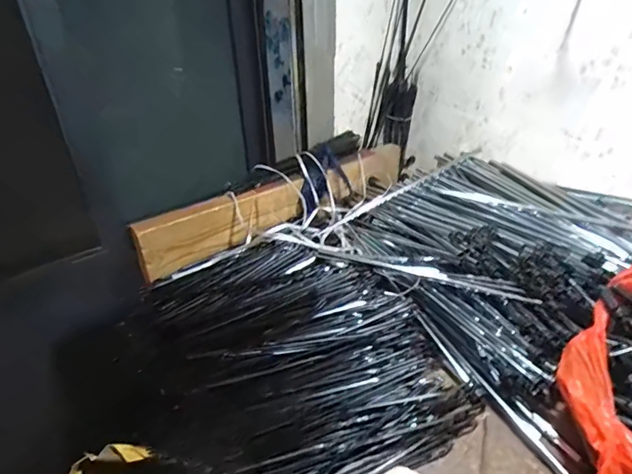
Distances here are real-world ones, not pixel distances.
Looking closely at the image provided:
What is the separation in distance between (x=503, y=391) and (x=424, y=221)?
35.3cm

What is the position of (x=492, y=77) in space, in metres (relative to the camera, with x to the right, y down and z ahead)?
(0.327, -0.296, 0.801)

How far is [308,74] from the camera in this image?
0.792 m

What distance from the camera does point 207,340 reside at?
58.6 centimetres

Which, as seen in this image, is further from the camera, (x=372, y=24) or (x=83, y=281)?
(x=83, y=281)

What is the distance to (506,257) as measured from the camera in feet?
1.976

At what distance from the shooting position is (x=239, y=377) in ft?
1.783

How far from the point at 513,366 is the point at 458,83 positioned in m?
0.567

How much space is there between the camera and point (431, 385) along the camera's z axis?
518 mm

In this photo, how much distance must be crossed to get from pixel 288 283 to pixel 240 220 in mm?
177

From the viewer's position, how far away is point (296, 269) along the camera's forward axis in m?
0.672

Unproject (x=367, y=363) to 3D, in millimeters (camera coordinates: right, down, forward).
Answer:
(65, 160, 546)

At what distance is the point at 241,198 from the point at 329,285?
0.246 m

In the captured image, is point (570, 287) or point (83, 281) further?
point (83, 281)

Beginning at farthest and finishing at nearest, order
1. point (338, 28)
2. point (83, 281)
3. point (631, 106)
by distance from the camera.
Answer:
point (83, 281) > point (338, 28) > point (631, 106)

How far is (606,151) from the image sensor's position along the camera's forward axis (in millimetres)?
686

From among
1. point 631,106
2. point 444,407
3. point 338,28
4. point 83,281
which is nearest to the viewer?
point 444,407

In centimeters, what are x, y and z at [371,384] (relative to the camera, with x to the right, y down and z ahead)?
(6.6, 17.5, 51.2)

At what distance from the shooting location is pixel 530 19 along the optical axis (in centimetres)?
70.7

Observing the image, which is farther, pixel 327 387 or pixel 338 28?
pixel 338 28

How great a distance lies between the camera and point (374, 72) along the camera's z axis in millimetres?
899

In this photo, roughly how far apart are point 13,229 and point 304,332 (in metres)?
0.731

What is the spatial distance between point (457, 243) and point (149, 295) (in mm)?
486
